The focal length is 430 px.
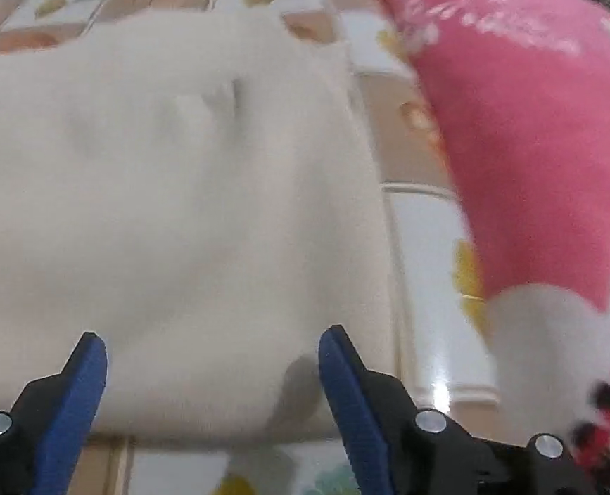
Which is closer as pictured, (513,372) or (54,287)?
(54,287)

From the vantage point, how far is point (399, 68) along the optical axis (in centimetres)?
26.5

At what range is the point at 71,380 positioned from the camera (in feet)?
0.275

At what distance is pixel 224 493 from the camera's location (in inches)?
4.96

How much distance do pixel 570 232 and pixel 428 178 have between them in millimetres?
76

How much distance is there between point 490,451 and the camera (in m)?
0.079

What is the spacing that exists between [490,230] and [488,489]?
0.151 metres

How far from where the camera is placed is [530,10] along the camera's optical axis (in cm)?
34.5

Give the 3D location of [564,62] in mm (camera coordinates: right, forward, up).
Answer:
(215, 277, 139)

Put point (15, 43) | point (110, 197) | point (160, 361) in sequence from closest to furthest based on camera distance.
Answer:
point (160, 361), point (110, 197), point (15, 43)

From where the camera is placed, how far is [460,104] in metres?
0.244

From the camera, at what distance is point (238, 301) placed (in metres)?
0.141

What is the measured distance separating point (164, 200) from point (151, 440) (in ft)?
0.294

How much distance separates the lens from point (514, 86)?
0.778 ft

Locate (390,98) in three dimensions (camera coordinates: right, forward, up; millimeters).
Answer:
(53, 242, 86)

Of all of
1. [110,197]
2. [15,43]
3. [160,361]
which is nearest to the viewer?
[160,361]

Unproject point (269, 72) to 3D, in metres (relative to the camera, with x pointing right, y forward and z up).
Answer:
(-0.014, 0.196, 0.084)

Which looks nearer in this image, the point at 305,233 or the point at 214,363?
the point at 214,363

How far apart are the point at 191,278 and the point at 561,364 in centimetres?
15.0

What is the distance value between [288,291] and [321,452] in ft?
0.184

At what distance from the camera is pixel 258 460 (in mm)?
133

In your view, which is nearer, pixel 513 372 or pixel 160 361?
pixel 160 361

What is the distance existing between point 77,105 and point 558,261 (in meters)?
0.233
